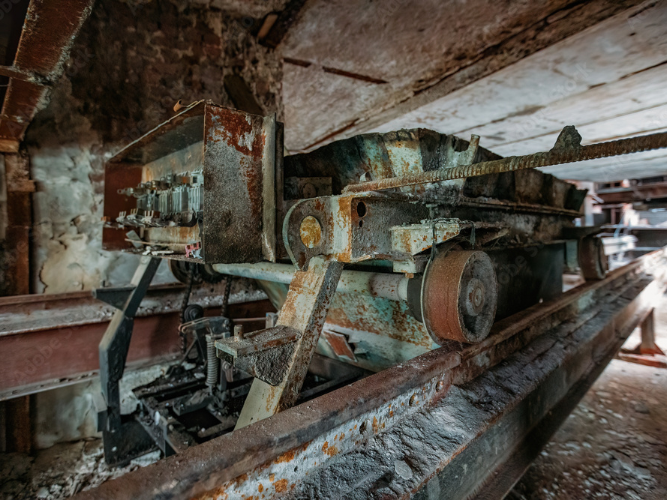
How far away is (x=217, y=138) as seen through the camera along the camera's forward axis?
1.24 metres

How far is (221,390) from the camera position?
2.21 metres

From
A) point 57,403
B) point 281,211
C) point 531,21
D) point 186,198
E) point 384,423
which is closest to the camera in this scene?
point 384,423

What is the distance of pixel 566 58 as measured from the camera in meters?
2.48

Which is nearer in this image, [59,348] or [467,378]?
[467,378]

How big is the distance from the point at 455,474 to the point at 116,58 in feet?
12.3

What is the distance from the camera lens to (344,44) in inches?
120

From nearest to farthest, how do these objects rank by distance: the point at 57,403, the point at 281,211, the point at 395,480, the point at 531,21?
the point at 395,480 < the point at 281,211 < the point at 531,21 < the point at 57,403

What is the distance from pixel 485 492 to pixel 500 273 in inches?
53.8

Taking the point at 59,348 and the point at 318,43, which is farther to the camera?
the point at 318,43

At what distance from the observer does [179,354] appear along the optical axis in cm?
305

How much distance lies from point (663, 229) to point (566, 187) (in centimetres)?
947

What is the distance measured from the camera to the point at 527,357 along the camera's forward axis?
1.80 m

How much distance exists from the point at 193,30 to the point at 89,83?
1072 mm

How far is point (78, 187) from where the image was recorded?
114 inches

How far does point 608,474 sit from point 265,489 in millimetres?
2357

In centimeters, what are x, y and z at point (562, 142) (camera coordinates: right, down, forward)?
(62, -29, 94)

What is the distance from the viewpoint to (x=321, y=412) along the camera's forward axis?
98 centimetres

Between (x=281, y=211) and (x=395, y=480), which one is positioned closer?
(x=395, y=480)

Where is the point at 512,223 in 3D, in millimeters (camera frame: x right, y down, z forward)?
(1211, -183, 2340)

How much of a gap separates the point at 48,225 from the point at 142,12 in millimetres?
1998

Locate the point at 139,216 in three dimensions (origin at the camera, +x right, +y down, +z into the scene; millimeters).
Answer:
(-1004, -175, 1852)

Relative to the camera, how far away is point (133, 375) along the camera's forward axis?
297 centimetres
